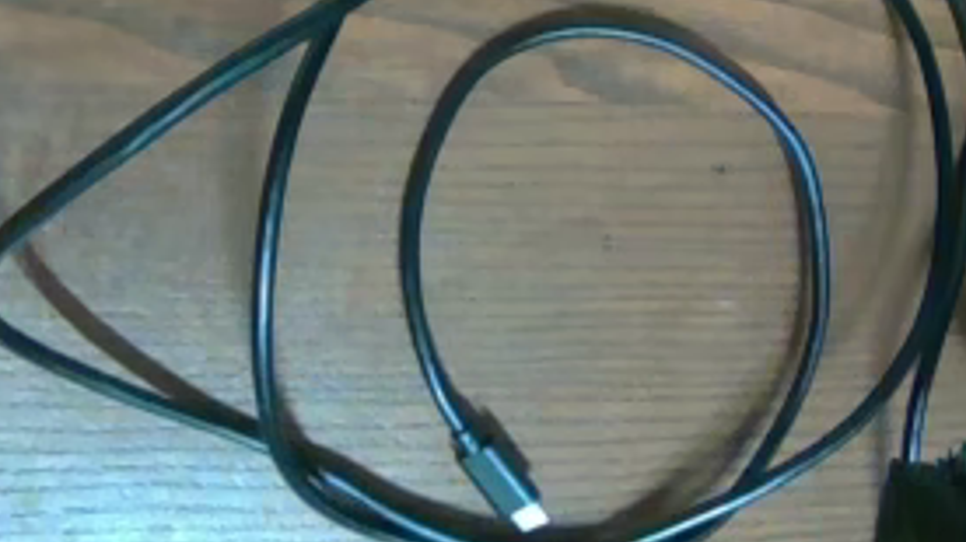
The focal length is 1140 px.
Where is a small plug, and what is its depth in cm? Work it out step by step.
Pixel: (488, 456)
Opposite edges: (477, 432), (525, 529)
Span in the image = sqrt((525 - 477)^2 + (529 - 432)^2) = 108 px
Real span ≈ 2.7 cm
Distance = focal length * real span / span in the image = 1140 * 2.7 / 108 = 28.5 cm
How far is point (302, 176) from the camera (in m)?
0.28
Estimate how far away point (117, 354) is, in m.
0.26
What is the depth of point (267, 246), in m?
0.27
